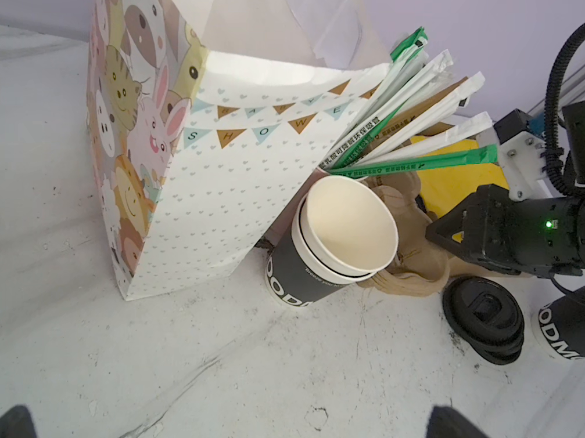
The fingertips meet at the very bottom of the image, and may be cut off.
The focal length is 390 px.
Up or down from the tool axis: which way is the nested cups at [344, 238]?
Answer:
down
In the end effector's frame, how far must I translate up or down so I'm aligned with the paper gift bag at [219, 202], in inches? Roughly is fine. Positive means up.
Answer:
-1
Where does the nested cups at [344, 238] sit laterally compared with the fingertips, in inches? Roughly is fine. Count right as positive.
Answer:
4
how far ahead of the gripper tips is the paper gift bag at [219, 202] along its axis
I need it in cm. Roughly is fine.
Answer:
18
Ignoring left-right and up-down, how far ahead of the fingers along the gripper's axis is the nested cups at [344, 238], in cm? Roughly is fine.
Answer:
27
